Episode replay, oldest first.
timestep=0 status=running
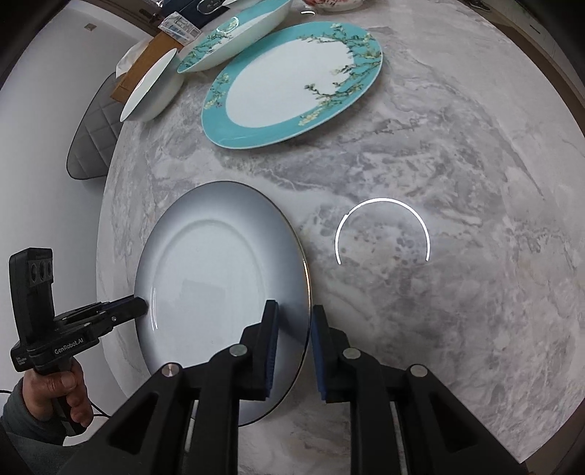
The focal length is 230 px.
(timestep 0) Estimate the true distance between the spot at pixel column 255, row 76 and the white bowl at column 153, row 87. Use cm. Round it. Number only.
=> 16
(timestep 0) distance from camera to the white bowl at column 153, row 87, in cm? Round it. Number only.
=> 21
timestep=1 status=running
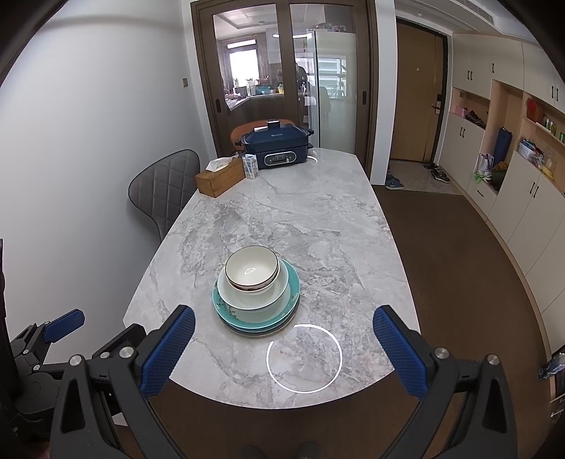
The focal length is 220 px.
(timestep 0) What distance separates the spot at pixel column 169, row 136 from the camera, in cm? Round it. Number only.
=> 25
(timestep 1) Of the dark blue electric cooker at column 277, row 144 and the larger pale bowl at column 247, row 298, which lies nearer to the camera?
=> larger pale bowl
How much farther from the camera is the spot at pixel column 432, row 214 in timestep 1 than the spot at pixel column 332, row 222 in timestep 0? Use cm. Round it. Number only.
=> 177
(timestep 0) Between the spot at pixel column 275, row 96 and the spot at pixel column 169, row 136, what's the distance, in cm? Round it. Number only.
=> 18
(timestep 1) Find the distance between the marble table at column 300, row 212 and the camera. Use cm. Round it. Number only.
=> 75
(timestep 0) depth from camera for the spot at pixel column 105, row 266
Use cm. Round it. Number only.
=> 31
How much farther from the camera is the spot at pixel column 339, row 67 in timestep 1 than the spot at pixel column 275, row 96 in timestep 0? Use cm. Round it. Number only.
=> 135
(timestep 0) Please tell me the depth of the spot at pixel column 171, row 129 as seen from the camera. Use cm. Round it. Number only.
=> 25
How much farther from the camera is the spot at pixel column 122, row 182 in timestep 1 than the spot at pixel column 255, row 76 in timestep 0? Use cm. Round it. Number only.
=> 70
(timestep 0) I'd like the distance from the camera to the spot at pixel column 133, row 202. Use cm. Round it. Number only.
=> 27
